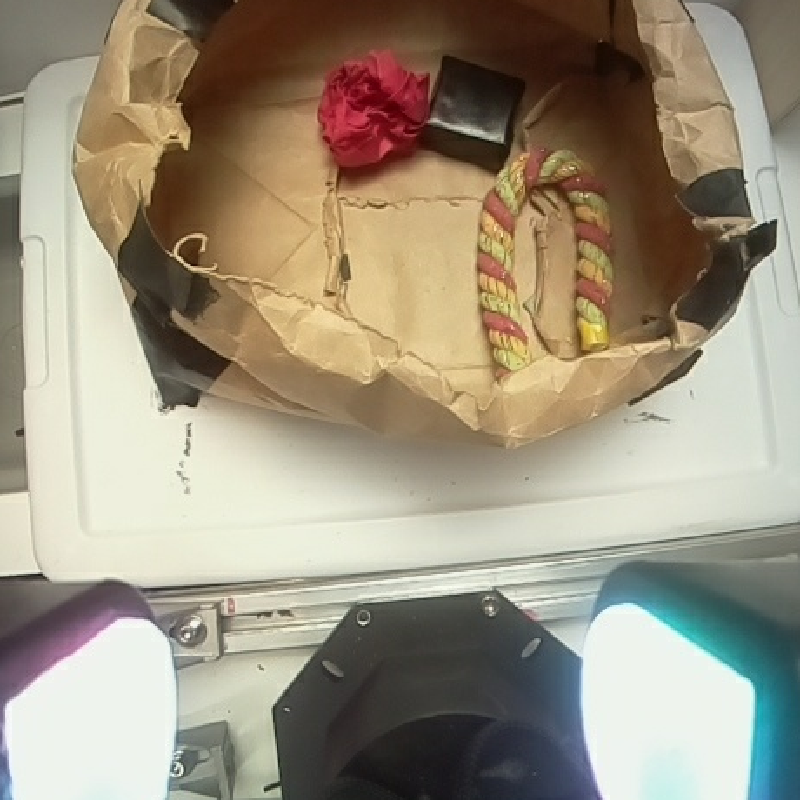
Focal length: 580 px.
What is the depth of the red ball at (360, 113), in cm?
29.0
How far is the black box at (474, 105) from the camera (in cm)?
28.7
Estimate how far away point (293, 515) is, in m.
0.29
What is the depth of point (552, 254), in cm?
29.5
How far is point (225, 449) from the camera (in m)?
0.30
